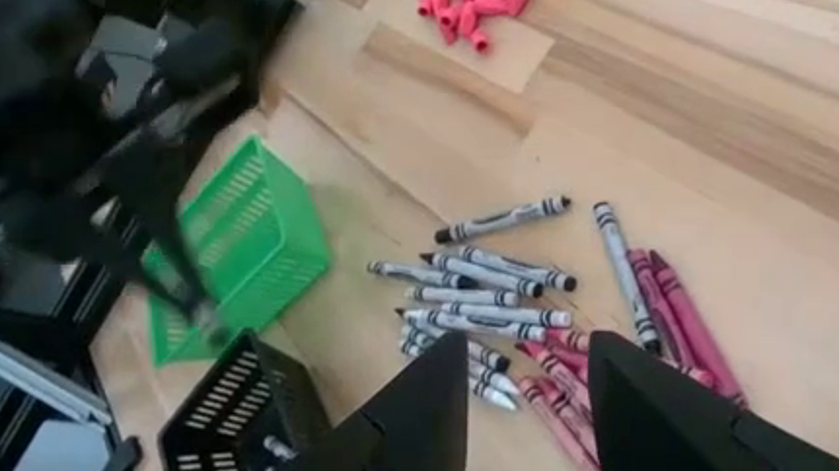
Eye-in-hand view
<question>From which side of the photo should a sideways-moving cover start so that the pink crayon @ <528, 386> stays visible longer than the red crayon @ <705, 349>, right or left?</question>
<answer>right</answer>
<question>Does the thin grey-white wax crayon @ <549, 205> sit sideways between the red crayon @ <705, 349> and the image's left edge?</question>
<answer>yes</answer>
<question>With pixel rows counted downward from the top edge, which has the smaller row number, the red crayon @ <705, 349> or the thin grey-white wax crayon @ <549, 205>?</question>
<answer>the thin grey-white wax crayon</answer>
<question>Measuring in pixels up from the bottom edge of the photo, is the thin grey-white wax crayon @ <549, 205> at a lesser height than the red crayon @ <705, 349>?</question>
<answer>no</answer>
